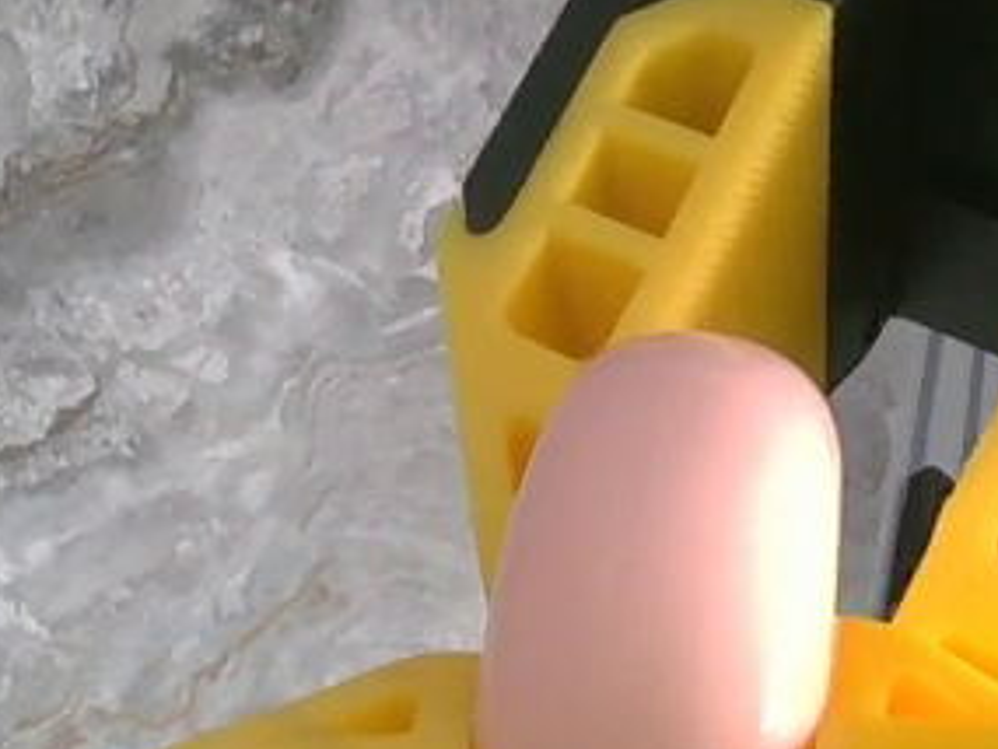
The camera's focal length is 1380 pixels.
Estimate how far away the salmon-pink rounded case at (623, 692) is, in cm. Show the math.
Actual size ≈ 1.9 cm
Opposite edges: (478, 675), (822, 717)
Apparent size = √((822 − 478)² + (717 − 675)²) = 347 px
Depth = focal length × actual size / apparent size = 1380 × 1.9 / 347 = 7.6 cm
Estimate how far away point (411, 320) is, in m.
0.444
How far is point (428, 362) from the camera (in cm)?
43.9
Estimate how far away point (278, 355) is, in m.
0.402
